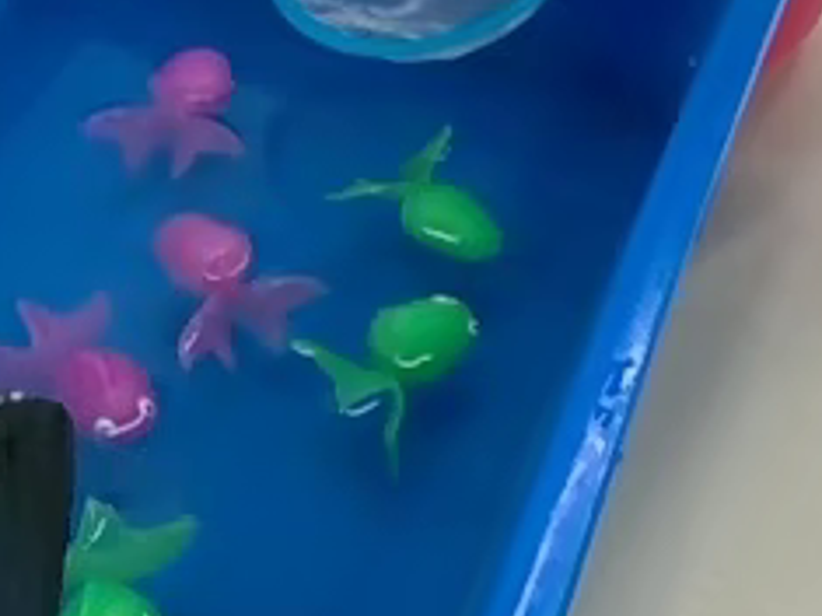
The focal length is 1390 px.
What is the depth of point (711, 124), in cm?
24.4
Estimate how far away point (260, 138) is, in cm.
31.8
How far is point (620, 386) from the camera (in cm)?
21.0
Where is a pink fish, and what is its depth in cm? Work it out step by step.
Pixel: (194, 85)
Edge pixels: (112, 138), (230, 96)
Apparent size = √((230 − 112)² + (138 − 96)²) = 125 px
True size ≈ 3.0 cm
Distance = focal length × true size / apparent size = 1390 × 3.0 / 125 = 33.4 cm
